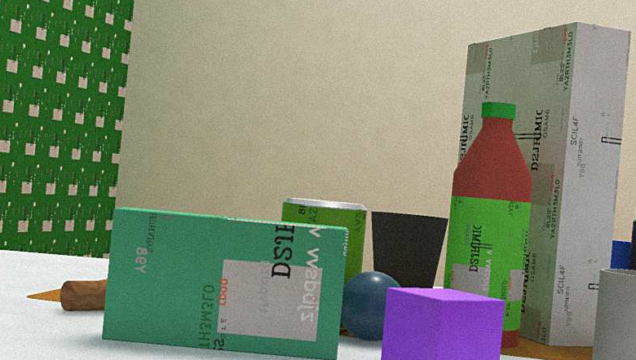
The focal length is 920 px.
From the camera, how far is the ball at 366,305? That's 72.6 centimeters.
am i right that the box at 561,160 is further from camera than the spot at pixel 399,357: yes
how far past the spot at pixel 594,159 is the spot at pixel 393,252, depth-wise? 19.4 centimeters more distance.
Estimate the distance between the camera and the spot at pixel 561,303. About 81.4 centimeters.
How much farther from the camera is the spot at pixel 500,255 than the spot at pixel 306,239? Just about 12.0 centimeters.
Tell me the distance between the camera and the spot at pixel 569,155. Somewhere near 81.3 centimeters.
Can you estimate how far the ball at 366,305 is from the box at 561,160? About 23.1 centimeters apart.
